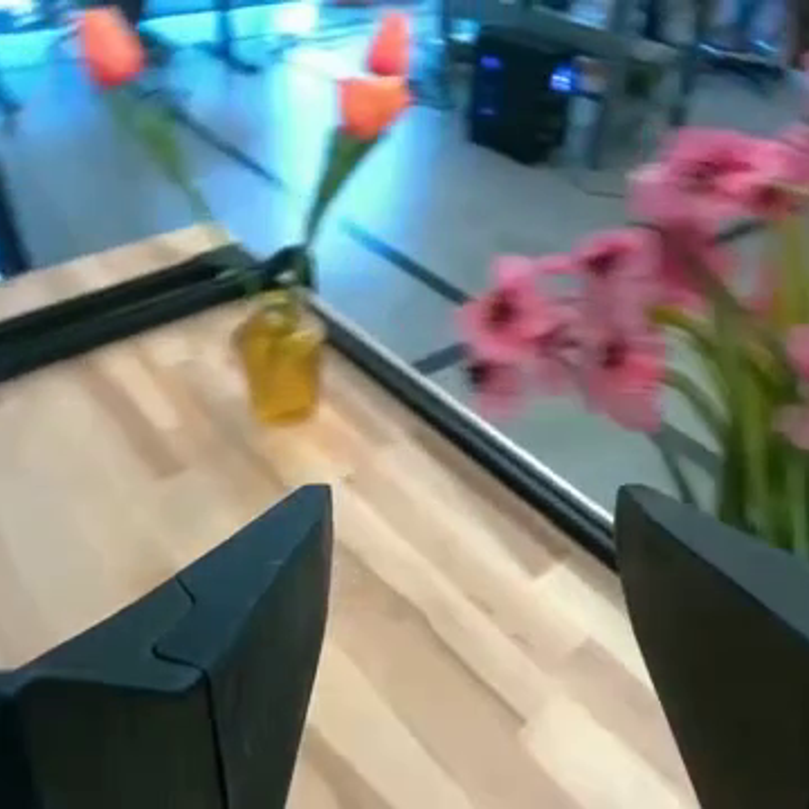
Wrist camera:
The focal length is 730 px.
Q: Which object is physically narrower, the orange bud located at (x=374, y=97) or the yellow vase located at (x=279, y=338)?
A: orange bud
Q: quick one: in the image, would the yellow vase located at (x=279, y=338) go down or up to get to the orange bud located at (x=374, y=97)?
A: up
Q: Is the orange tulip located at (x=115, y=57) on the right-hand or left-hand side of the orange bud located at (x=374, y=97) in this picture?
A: left
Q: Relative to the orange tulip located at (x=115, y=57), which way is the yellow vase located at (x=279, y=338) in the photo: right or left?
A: right
